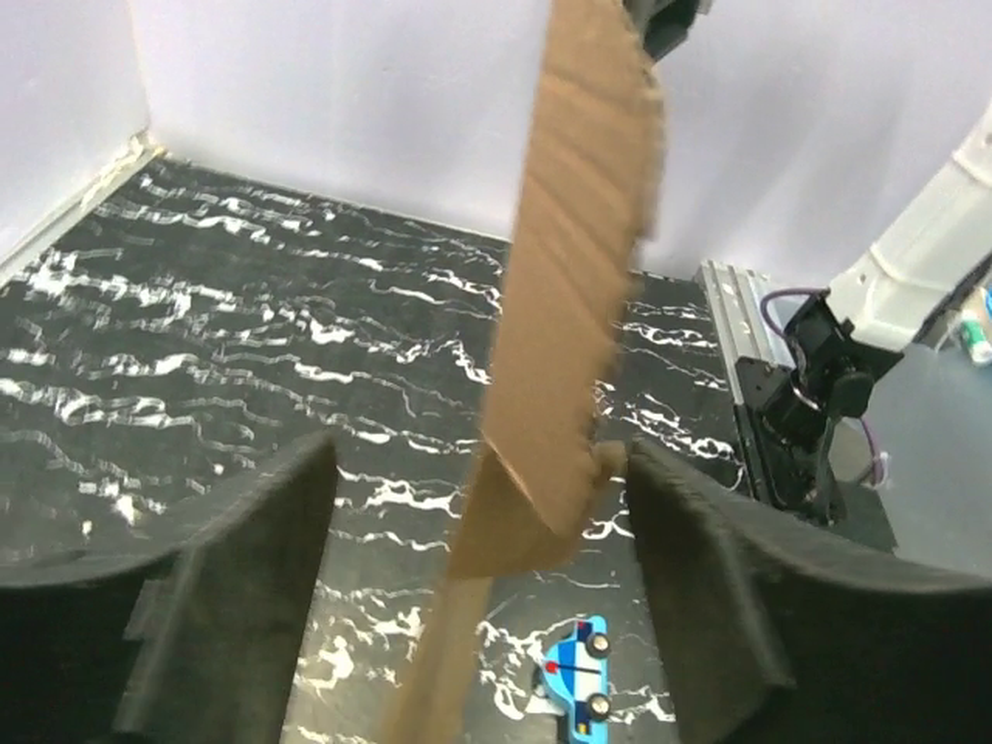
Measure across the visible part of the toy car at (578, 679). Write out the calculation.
Physical size ≈ 4.0 cm
Endpoints: (543, 679), (606, 679)
Size in the image = 606 - 543 = 63 px
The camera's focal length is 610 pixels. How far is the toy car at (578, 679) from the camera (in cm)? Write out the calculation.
Distance from the camera = focal length × physical size / size in the image = 610 × 4.0 / 63 = 38.7 cm
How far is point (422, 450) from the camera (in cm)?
50.7
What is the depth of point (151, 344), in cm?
52.9
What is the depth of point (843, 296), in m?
0.50
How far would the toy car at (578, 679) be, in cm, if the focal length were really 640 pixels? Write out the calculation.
Distance from the camera = focal length × physical size / size in the image = 640 × 4.0 / 63 = 40.6 cm
